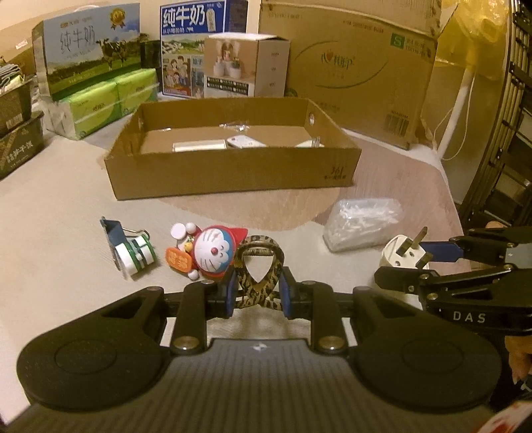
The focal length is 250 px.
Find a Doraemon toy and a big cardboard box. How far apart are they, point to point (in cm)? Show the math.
Doraemon toy: pixel (205, 253), depth ≈ 20.2 cm
Big cardboard box: pixel (366, 69), depth ≈ 42.6 cm
Offset across the image ≈ 42.8 cm
Depth offset = 42.6 − 20.2 = 22.4 cm
Distance = √(offset across the image² + depth offset²) = √(42.8² + 22.4²) = 48.3 cm
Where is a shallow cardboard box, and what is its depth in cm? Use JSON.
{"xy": [143, 166], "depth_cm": 26.7}
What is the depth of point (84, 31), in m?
0.336
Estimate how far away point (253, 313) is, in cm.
20.5
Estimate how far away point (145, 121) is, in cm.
42.3
